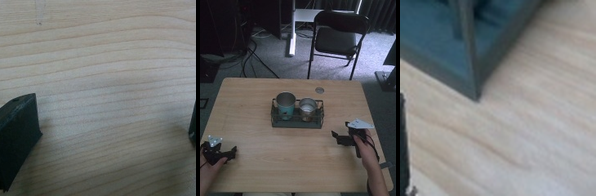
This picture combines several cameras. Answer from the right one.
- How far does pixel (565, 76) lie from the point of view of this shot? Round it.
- ~0.20 meters
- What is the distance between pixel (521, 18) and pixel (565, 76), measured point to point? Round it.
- ~0.03 meters
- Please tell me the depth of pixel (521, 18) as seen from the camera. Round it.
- ~0.20 meters
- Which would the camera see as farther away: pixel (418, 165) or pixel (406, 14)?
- Pixel (406, 14)
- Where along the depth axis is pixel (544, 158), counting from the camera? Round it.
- ~0.17 meters
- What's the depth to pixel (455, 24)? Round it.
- ~0.19 meters
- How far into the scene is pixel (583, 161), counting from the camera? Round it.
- ~0.17 meters
